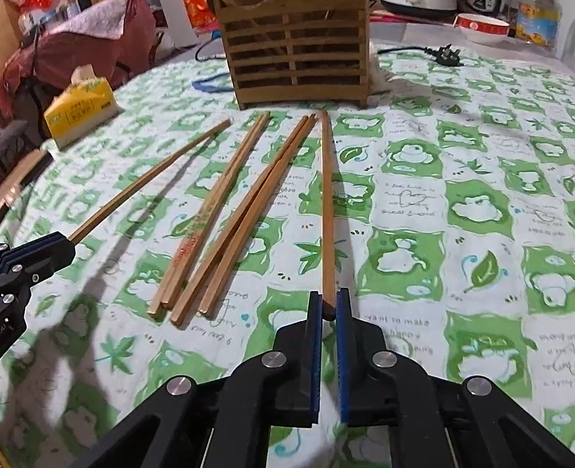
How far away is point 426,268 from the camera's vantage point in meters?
0.14

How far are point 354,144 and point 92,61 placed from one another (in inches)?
69.01

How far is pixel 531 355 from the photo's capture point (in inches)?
3.88

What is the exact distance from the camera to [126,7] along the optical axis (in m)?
1.26

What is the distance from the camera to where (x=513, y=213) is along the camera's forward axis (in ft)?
0.50

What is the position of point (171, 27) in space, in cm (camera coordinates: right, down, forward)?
(-111.1, -179.8, 212.5)

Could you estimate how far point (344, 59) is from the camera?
0.25 m

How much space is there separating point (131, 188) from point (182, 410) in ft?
0.64

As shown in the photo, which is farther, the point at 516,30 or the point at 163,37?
the point at 163,37

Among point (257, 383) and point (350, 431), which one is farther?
point (350, 431)

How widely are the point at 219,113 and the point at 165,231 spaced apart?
17.2cm

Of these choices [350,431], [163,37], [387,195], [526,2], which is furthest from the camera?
[163,37]

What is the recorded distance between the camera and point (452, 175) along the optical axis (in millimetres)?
185

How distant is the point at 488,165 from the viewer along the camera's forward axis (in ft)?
0.61

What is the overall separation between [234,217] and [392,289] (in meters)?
0.10

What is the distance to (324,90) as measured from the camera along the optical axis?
27.8 centimetres

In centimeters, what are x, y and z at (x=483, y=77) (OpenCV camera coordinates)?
(25.5, -21.0, 30.3)

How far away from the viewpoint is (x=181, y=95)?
15.02 inches

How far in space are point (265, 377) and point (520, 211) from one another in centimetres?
18.2

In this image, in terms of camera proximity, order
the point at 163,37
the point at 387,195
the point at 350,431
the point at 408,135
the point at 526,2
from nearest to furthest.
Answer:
1. the point at 350,431
2. the point at 387,195
3. the point at 408,135
4. the point at 526,2
5. the point at 163,37

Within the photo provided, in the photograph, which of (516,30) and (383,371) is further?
(516,30)

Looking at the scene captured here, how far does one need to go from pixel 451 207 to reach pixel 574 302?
98 mm

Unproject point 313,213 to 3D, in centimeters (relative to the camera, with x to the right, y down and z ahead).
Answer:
(1.6, -1.3, 18.6)
